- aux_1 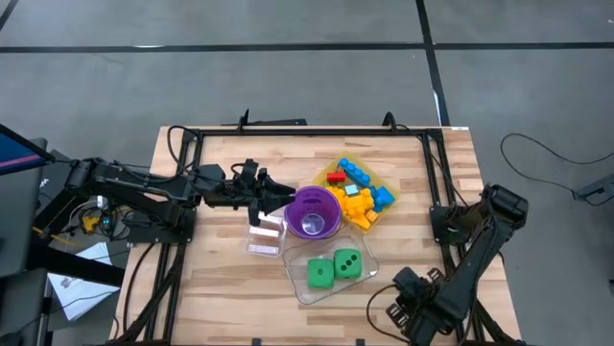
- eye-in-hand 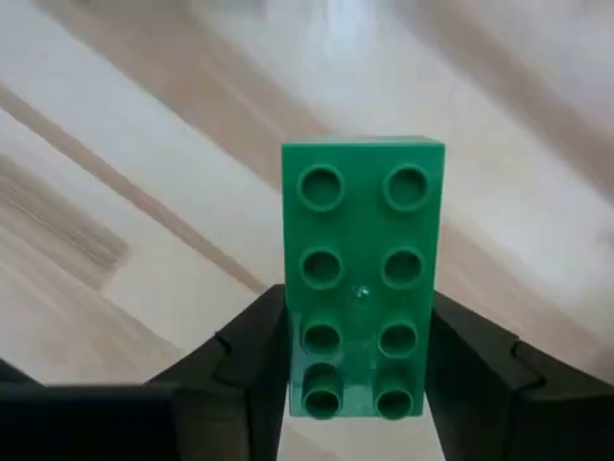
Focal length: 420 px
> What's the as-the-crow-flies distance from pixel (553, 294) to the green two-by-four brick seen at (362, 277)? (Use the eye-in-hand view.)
approx. 15 cm
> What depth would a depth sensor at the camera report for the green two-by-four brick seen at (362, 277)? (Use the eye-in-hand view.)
approx. 9 cm
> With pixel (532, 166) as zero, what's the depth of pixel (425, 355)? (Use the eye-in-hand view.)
approx. -9 cm
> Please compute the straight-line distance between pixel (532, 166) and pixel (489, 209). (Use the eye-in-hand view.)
approx. 3 cm
